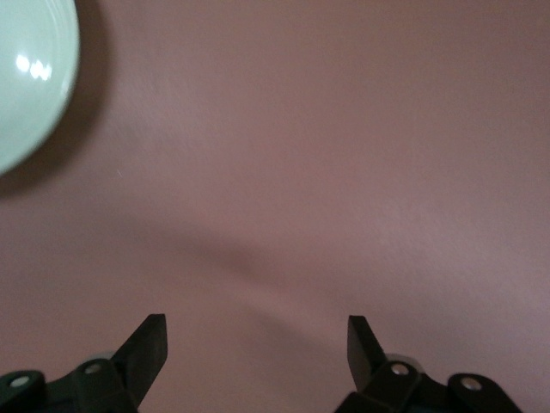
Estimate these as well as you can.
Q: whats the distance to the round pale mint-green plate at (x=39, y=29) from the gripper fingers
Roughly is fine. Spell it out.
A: Two hundred forty-six millimetres.
